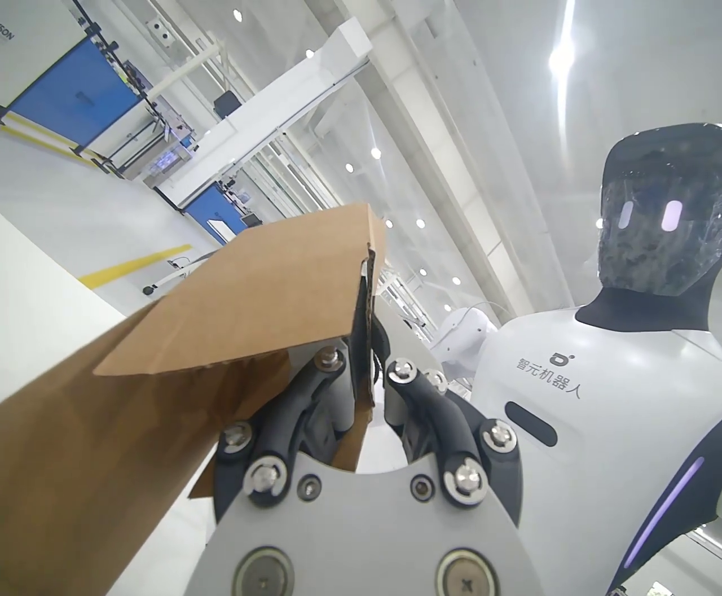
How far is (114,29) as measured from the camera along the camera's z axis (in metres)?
3.533

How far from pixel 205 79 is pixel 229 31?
35.58 inches

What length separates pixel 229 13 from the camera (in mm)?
4145

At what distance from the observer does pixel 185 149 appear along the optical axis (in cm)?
430.9

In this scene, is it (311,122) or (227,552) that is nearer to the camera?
(227,552)

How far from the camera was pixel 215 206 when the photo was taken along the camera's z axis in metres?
4.744

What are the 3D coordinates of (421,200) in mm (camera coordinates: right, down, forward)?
(1054, -1937, 5347)

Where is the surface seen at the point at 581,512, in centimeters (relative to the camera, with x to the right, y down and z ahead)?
(20.3, 20.5, 23.7)

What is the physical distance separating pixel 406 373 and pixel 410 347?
18mm

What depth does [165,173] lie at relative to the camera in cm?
442.0

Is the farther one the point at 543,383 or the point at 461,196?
the point at 461,196

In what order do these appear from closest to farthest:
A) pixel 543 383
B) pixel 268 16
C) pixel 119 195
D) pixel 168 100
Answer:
pixel 543 383, pixel 119 195, pixel 268 16, pixel 168 100

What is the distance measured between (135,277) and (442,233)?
502.2 cm

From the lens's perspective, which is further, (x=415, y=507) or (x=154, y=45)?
(x=154, y=45)

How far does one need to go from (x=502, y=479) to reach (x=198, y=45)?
6.765m

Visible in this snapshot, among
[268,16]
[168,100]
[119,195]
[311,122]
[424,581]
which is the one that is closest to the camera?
[424,581]

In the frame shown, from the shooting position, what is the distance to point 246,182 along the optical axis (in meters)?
5.712

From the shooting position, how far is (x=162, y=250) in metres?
3.041

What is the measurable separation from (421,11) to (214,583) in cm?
438.0

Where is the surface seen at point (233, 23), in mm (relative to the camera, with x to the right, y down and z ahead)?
(-2324, -4689, 4250)

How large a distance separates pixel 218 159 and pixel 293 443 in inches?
211.67

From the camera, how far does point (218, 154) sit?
4.262m

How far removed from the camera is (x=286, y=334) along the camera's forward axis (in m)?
0.077
